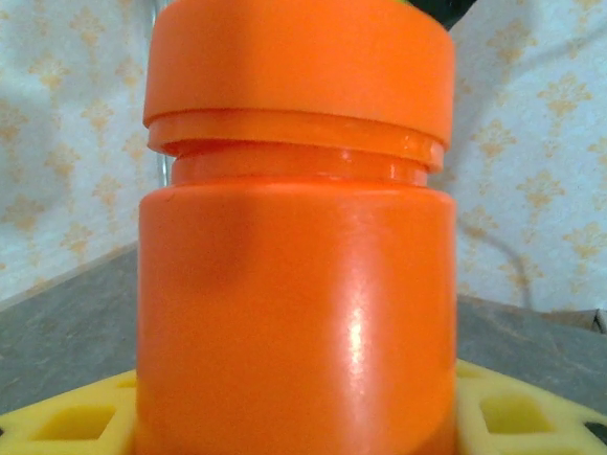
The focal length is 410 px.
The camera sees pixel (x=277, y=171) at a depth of 2 inches.
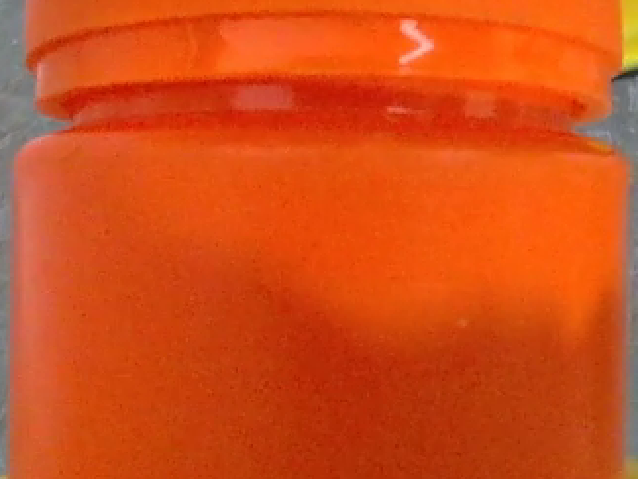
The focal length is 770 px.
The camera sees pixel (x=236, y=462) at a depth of 2 inches.
